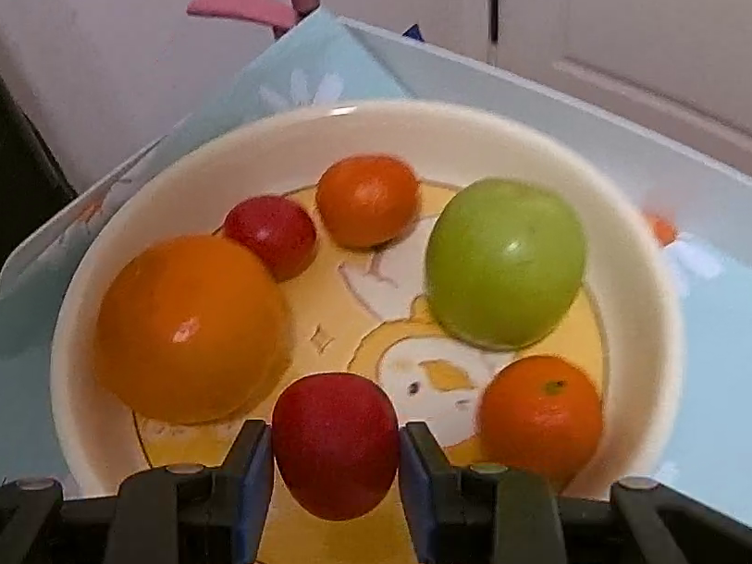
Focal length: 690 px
If this photo were flipped left-to-right, would the smooth orange fruit near x=194, y=321 appear to the right or left of the green apple?
A) left
B) right
Answer: B) right
To tow the green apple over to the smooth orange fruit near x=194, y=321, which way should the robot drag it, right or left?
A) left
B) right
Answer: A) left
